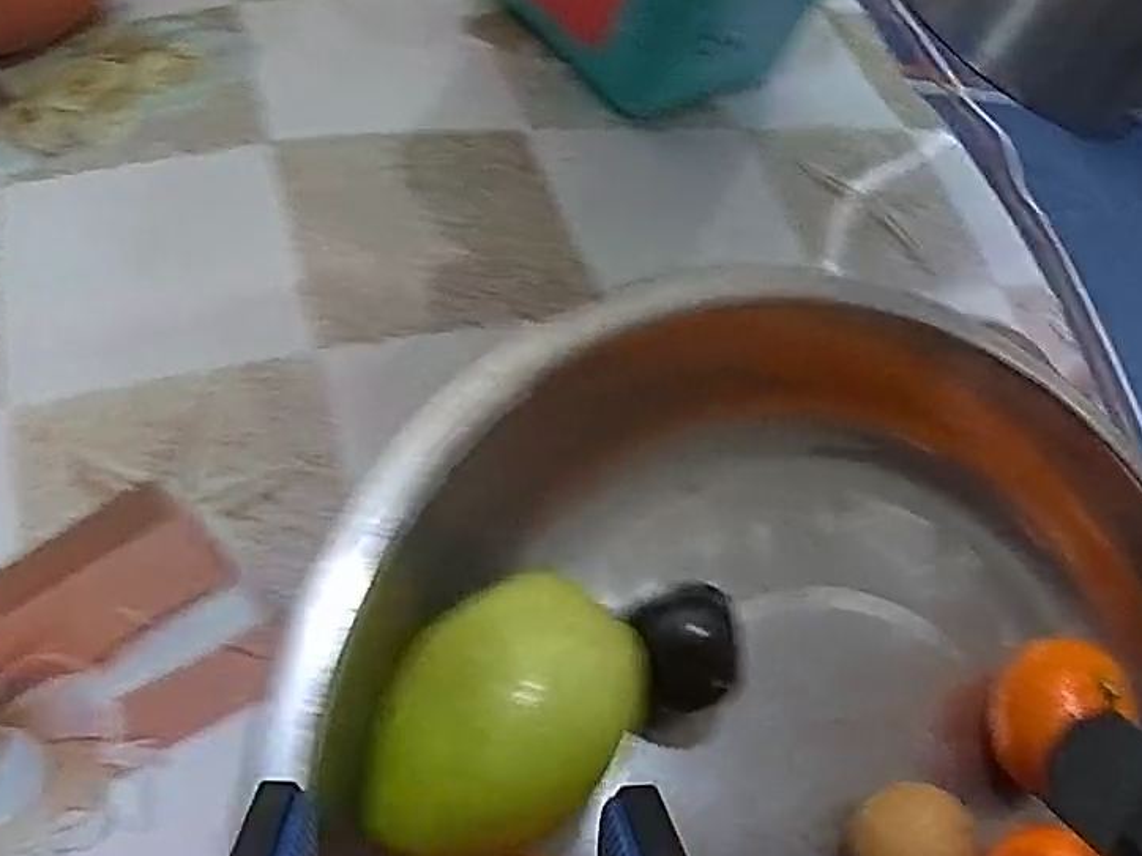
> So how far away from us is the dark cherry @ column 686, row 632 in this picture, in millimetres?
approximately 169 mm
